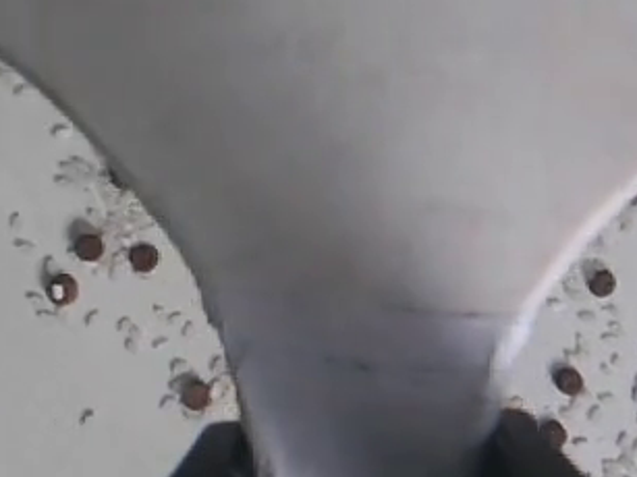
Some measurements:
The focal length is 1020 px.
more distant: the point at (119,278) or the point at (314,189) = point at (119,278)
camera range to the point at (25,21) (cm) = 10.3
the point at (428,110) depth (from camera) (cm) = 10.2
